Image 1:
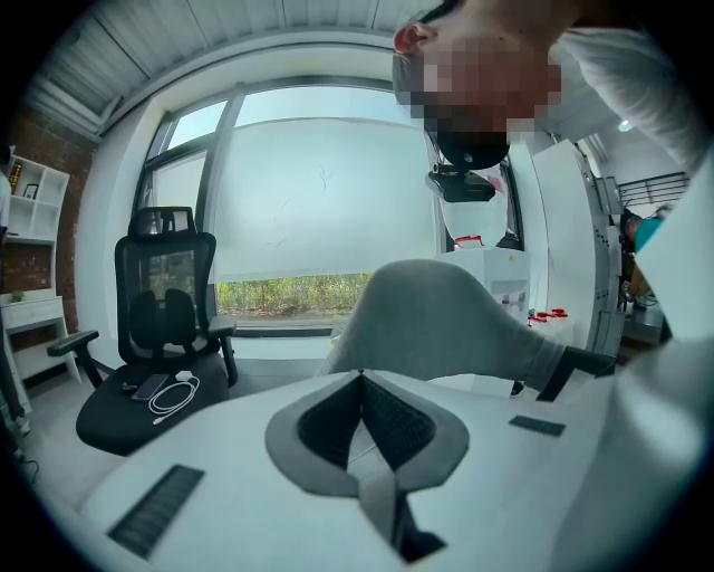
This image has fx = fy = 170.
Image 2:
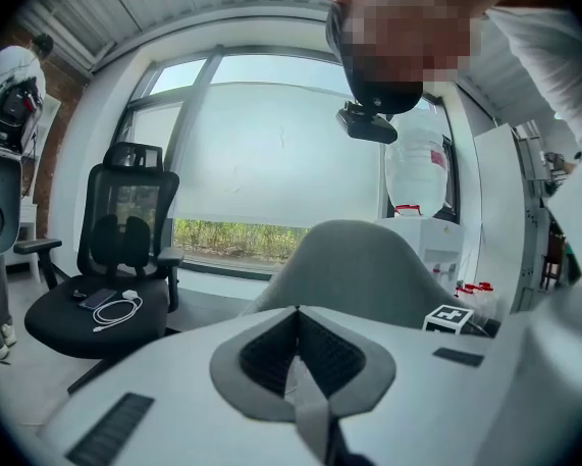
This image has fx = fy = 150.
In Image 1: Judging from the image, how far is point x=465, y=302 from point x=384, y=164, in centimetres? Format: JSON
{"result_cm": 113.4}

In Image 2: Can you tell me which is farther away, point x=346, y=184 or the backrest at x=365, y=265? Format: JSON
{"result": "point x=346, y=184"}

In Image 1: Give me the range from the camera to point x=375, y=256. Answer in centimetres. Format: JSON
{"result_cm": 106.8}

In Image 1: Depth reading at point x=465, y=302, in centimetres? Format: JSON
{"result_cm": 32.2}

